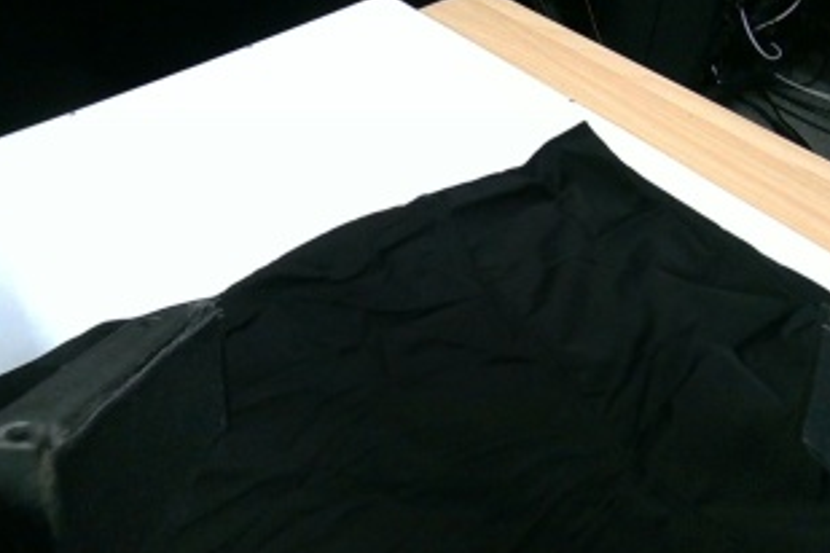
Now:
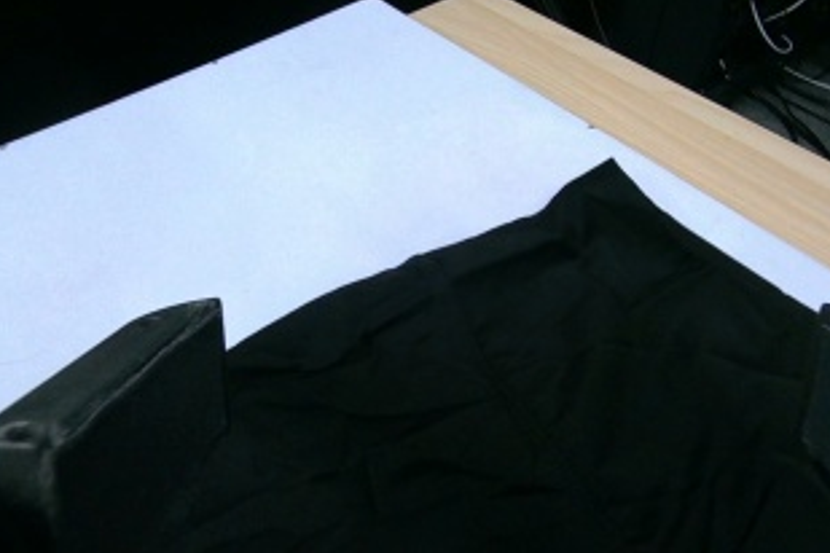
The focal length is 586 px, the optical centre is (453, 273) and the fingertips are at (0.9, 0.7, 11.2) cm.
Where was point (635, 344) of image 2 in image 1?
[597, 262]
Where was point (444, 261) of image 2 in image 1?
[446, 197]
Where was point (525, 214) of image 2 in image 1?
[513, 166]
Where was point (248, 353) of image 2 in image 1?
[286, 264]
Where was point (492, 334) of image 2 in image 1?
[483, 252]
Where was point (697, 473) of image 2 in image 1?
[640, 352]
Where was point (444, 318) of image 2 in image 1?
[444, 240]
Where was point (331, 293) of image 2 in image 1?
[355, 221]
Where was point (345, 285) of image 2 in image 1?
[365, 216]
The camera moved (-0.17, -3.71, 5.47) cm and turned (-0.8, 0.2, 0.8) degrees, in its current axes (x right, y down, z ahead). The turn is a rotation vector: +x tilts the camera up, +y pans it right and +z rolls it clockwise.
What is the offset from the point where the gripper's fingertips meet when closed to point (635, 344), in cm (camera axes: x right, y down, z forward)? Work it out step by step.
In image 1: (597, 262)
Lens distortion: small
Corrected for the turn = (597, 262) rotated by (0.8, -0.2, -0.8) degrees = (595, 252)
Disparity in y = 252 - 344 = -92 px
Pixels from centre = 252 - 273 = -21 px
Depth = (focal length * move down - pixels from centre * move ahead) / disparity = (586 * (-3.71) - (-21) * 5.47) / (-92) = (-2174.06 - (-114.87)) / (-92) = -2059.19 / (-92) = 22.4 cm
Right of the camera = (x - centre x) * depth / focal length = (635 - 453) * 22.4 / 586 = 7.0 cm
Down from the camera = (y - centre y) * depth / focal length = (344 - 273) * 22.4 / 586 = 2.7 cm
Offset = (right, down, depth) - fingertips = (7.0, 2.7, 22.4) - (0.9, 0.7, 11.2) = (6.1, 2.0, 11.2) cm
Between the fingers? no
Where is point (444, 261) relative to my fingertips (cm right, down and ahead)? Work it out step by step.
In image 1: (446, 197)
Lens distortion: small
Corrected for the turn = (446, 197) rotated by (0.8, -0.2, -0.8) degrees = (443, 189)
Disparity in y = 189 - 261 = -72 px
Pixels from centre = 189 - 273 = -84 px
Depth = (focal length * move down - pixels from centre * move ahead) / disparity = (586 * (-3.71) - (-84) * 5.47) / (-72) = (-2174.06 - (-459.48)) / (-72) = -1714.58 / (-72) = 23.8 cm
Right of the camera = (x - centre x) * depth / focal length = (444 - 453) * 23.8 / 586 = -0.4 cm
Down from the camera = (y - centre y) * depth / focal length = (261 - 273) * 23.8 / 586 = -0.5 cm
Offset = (right, down, depth) - fingertips = (-0.4, -0.5, 23.8) - (0.9, 0.7, 11.2) = (-1.3, -1.2, 12.6) cm
Between the fingers? no
